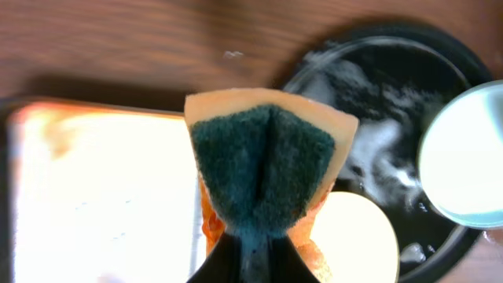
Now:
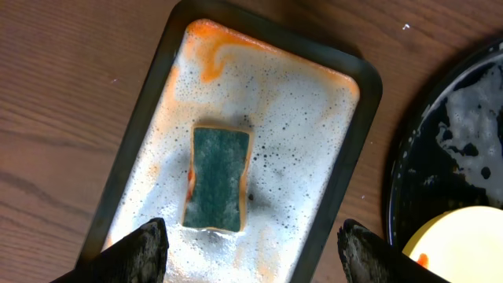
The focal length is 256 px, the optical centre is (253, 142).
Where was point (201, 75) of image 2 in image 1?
[53, 152]
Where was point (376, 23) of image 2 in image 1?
[206, 59]
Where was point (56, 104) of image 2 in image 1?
out of view
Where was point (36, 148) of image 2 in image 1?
out of view
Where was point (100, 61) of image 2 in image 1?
out of view
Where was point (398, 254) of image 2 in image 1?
on the gripper
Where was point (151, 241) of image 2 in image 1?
on the gripper
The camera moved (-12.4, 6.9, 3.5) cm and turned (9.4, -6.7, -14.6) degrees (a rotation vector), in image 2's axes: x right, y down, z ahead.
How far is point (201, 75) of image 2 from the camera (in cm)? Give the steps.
Match in image 1: (53, 152)
Lens distortion: small
Without the rotation = (53, 152) rotated by (-9.4, 6.7, 14.6) degrees = (95, 148)
Disparity in x = 95 - 201 = -106 px
Pixels from centre = 95 - 253 = -158 px
Depth = (focal length * move right - pixels from centre * move ahead) / disparity = (256 * (-12.4) - (-158) * 3.5) / (-106) = (-3174.4 - (-553)) / (-106) = -2621.4 / (-106) = 24.7 cm
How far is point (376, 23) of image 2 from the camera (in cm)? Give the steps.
Match in image 1: (206, 59)
Lens distortion: small
Without the rotation = (206, 59) rotated by (-9.4, 6.7, 14.6) degrees = (253, 99)
Disparity in x = 253 - 376 = -123 px
Pixels from centre = 253 - 253 = 0 px
Depth = (focal length * move right - pixels from centre * move ahead) / disparity = (256 * (-12.4) - 0 * 3.5) / (-123) = (-3174.4 - 0) / (-123) = -3174.4 / (-123) = 25.8 cm
